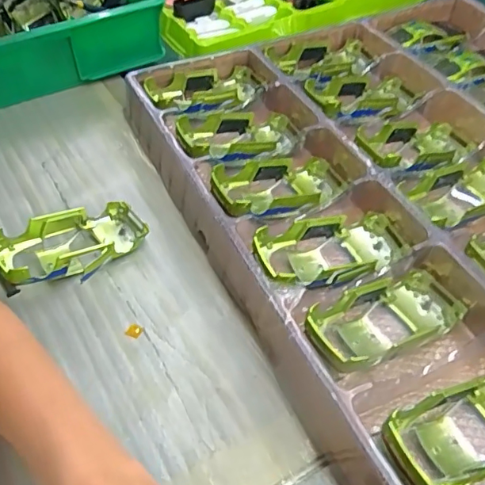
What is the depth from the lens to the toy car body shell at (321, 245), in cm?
41.8
